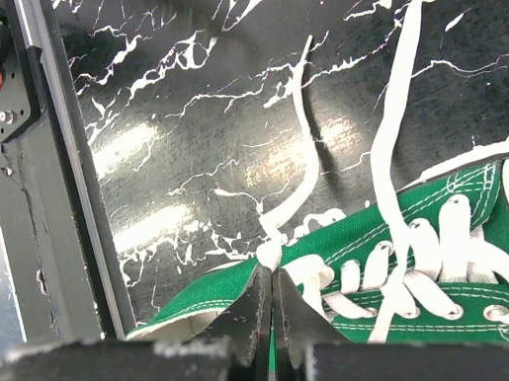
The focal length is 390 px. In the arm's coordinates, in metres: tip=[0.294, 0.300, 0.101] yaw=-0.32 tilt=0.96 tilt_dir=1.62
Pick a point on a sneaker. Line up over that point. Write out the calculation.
Sneaker: at (471, 256)
Spot straight below the gripper: (316, 264)
Offset right in the image ≈ 0.068 m
Offset up in the image ≈ 0.006 m
Image right, in the arm's axes = (cos(yaw), sin(yaw)) = (cos(-0.32), sin(-0.32)) = (0.949, -0.315)
Image up, in the arm's axes = (-sin(yaw), cos(yaw)) = (0.315, 0.949)
Move = offset right × image right + offset up × image up = 0.068 × (0.949, -0.315) + 0.006 × (0.315, 0.949) = (0.066, -0.016) m
Target = tip + move = (0.294, 0.300) + (0.066, -0.016) = (0.360, 0.284) m
Distance to move = √(0.066² + (-0.016)²) = 0.068 m
Lined up already (within 0.02 m)? 0.068 ≥ 0.02, so no
